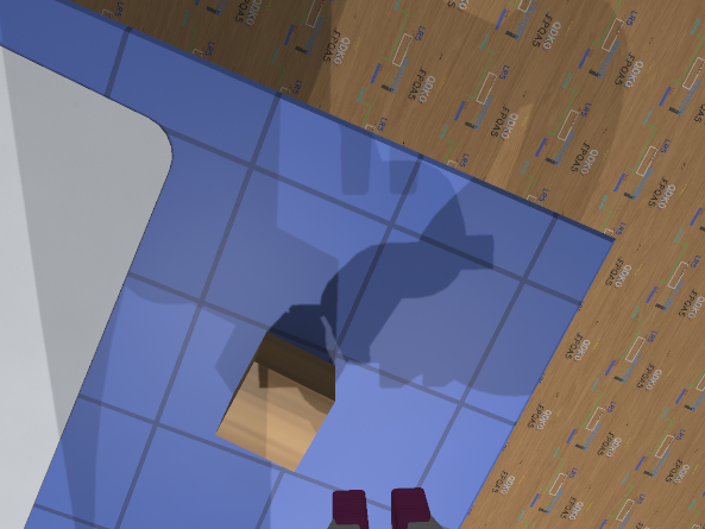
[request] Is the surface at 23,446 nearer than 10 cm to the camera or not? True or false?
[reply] false
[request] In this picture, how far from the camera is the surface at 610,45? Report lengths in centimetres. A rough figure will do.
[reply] 92
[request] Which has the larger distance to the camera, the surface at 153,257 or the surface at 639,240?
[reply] surface at 639,240
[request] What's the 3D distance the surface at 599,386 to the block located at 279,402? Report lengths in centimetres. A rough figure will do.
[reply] 106
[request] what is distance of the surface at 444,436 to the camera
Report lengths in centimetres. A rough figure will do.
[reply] 20
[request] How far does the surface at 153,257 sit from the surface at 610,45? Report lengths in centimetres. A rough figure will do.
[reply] 99
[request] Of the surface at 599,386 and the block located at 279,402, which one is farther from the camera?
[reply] surface at 599,386
